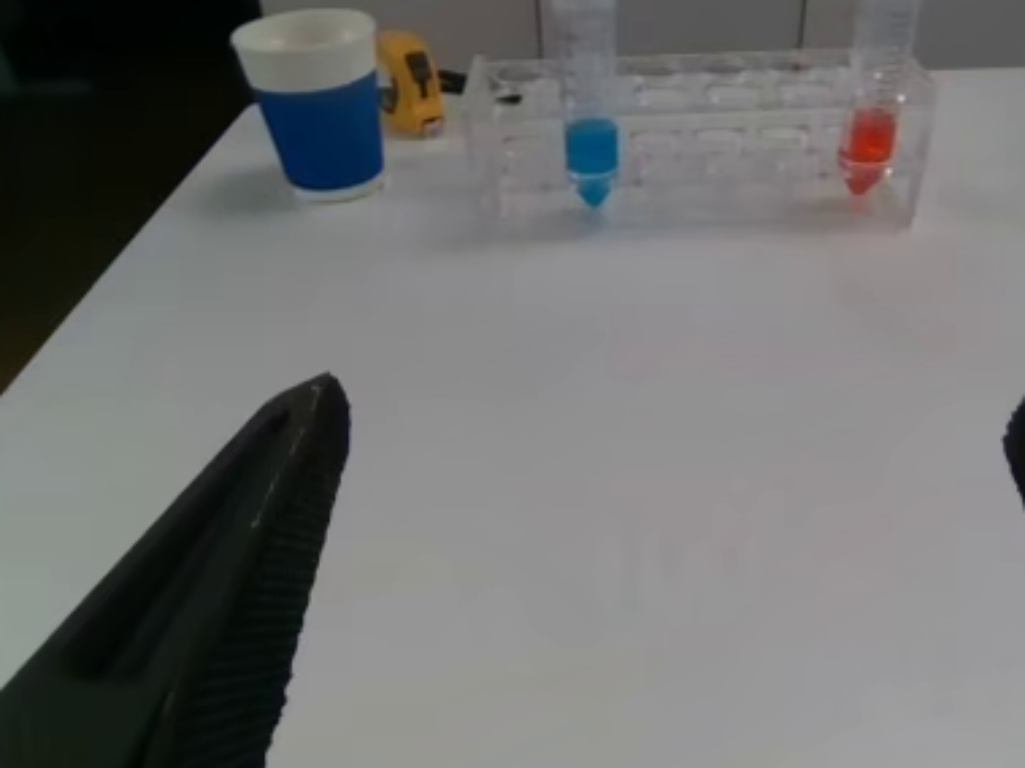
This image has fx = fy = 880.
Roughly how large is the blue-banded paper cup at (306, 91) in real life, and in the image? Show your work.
Actual size ≈ 10.6 cm
Endpoints: (301, 12), (313, 198)
Size in the image = sqrt((313 - 301)^2 + (198 - 12)^2) = 186 px
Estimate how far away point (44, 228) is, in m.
2.186
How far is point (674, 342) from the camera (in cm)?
39.2
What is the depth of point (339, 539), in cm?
30.5
